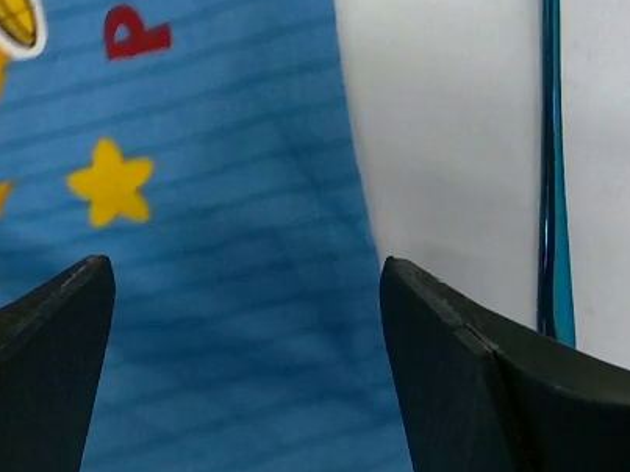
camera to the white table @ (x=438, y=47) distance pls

18.5 centimetres

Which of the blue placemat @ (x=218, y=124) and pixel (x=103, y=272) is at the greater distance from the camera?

the blue placemat @ (x=218, y=124)

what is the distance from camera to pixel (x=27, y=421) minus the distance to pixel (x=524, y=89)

-9.6 centimetres

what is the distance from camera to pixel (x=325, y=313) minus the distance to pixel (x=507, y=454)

11.7 centimetres

